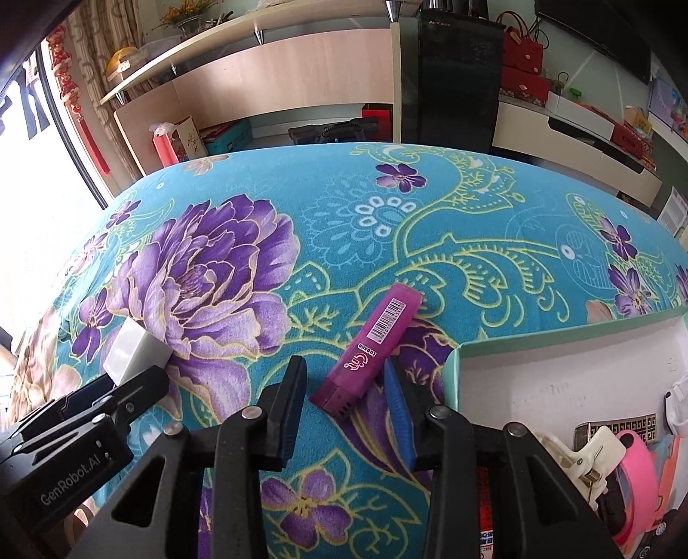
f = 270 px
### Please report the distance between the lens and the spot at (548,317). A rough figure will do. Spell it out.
Thirteen centimetres

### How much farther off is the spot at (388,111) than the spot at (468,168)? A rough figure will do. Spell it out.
Eighty-two centimetres

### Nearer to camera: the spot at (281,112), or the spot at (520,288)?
The spot at (520,288)

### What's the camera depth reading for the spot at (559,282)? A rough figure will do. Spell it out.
Fourteen centimetres

